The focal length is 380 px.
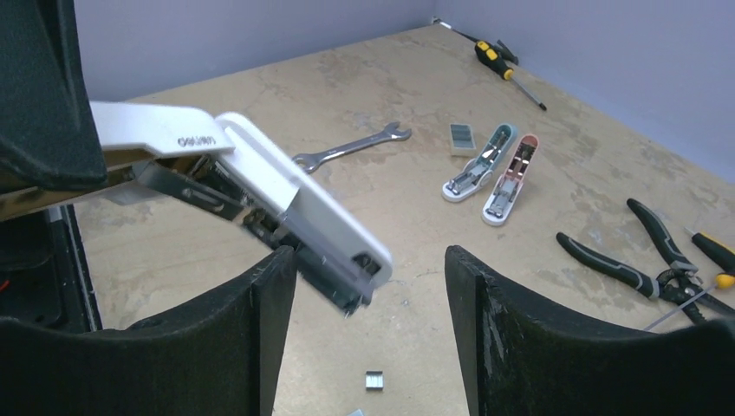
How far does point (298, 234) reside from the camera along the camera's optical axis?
0.146m

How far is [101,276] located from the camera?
0.348 m

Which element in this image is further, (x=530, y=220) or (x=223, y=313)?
(x=530, y=220)

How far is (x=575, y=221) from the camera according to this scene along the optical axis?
1.402ft

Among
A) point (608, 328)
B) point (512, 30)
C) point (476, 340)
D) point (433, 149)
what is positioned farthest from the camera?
point (512, 30)

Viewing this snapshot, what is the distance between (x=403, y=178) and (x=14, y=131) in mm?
402

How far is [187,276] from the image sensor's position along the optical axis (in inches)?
13.88

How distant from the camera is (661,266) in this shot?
39.0 centimetres

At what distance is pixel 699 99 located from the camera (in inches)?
19.91

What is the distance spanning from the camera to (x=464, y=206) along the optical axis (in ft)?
1.422

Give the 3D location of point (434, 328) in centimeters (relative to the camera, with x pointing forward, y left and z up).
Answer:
(33.2, -5.3, -10.0)

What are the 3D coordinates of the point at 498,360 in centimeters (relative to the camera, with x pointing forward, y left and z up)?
(8.6, -2.9, -3.4)

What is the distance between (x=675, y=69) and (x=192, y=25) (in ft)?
2.302

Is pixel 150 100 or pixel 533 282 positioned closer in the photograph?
pixel 533 282

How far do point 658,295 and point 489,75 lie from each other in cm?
43.5

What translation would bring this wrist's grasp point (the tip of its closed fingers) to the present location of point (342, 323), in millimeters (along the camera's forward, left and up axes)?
(181, 26, -81)

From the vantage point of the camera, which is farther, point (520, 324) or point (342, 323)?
point (342, 323)

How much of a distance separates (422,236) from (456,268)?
0.273m

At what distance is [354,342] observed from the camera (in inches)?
12.55

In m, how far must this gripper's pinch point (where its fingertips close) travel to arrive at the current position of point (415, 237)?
0.253

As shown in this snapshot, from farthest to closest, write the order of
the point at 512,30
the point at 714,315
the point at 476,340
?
the point at 512,30 → the point at 714,315 → the point at 476,340

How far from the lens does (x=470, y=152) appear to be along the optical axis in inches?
19.34

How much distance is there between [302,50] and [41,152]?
27.37 inches

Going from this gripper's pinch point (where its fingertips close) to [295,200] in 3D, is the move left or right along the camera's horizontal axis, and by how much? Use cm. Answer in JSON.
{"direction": "left", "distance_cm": 3.0}

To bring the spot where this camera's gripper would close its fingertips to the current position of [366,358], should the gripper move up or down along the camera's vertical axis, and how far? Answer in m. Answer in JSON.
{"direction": "down", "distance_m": 0.104}

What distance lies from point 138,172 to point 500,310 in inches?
4.37

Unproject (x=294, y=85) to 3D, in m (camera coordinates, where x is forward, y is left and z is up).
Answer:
(0.590, 0.126, 0.202)
